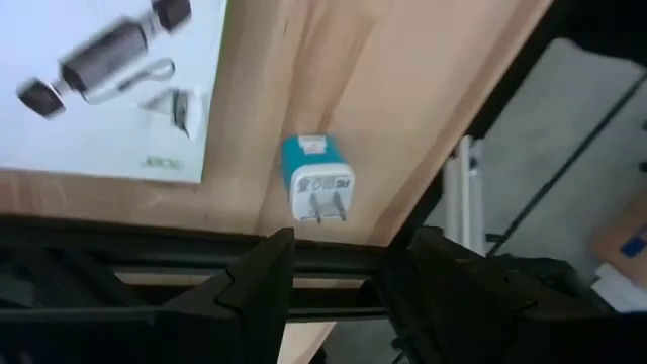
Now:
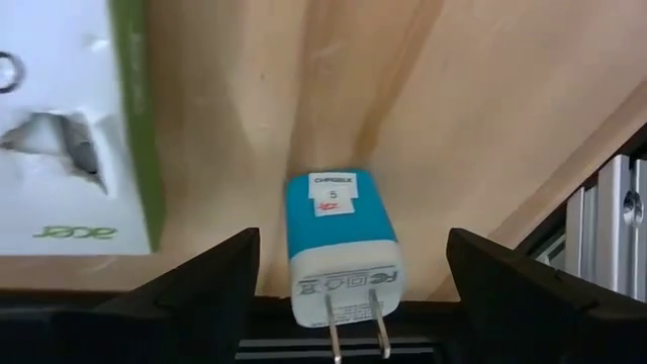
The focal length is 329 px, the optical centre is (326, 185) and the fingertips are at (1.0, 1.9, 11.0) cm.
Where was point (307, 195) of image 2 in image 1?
[298, 145]
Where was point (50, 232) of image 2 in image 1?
[149, 160]
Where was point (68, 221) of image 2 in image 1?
[161, 155]
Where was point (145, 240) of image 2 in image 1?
[200, 170]
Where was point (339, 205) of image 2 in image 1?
[317, 149]
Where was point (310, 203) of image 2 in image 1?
[301, 148]
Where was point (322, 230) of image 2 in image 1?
[308, 159]
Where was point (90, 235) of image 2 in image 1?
[170, 165]
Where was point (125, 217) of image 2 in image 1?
[193, 154]
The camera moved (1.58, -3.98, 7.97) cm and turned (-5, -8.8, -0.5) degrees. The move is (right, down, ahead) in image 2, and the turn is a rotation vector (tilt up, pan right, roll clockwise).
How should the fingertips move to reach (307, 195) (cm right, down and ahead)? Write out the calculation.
In image 1: (298, 145)
Lens distortion: small
With the camera's turn undone = (298, 145) rotated by (5, 8.8, 0.5) degrees = (349, 115)
Shift in y = 115 − 195 = -80 px
Pixels from centre = 115 − 185 = -70 px
Depth = (focal length × move down − pixels from centre × move ahead) ÷ shift = (329 × (-3.98) − (-70) × 7.97) ÷ (-80) = (-1309.42 − (-557.9)) ÷ (-80) = -751.52 ÷ (-80) = 9.4 cm
Right of the camera = (x − centre x) × depth ÷ focal length = (307 − 326) × 9.4 ÷ 329 = -0.5 cm
Down from the camera = (y − centre y) × depth ÷ focal length = (195 − 185) × 9.4 ÷ 329 = 0.3 cm
From the fingertips = (right, down, depth) − fingertips = (-0.5, 0.3, 9.4) − (1.0, 1.9, 11.0) = (-1.5, -1.6, -1.6) cm
Would the fingertips close on that exact spot? no
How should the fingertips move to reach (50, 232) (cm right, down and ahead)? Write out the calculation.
In image 1: (149, 160)
Lens distortion: small
With the camera's turn undone = (149, 160) rotated by (5, 8.8, 0.5) degrees = (209, 132)
Shift in x = 209 − 50 = 159 px
Pixels from centre = 209 − 326 = -117 px
Depth = (focal length × move right − pixels from centre × move ahead) ÷ shift = (329 × 1.58 − (-117) × 7.97) ÷ 159 = (519.82 − (-932.49)) ÷ 159 = 1452.31 ÷ 159 = 9.1 cm
Right of the camera = (x − centre x) × depth ÷ focal length = (50 − 326) × 9.1 ÷ 329 = -7.6 cm
Down from the camera = (y − centre y) × depth ÷ focal length = (232 − 185) × 9.1 ÷ 329 = 1.3 cm
From the fingertips = (right, down, depth) − fingertips = (-7.6, 1.3, 9.1) − (1.0, 1.9, 11.0) = (-8.6, -0.6, -1.9) cm
Would the fingertips close on that exact spot? no
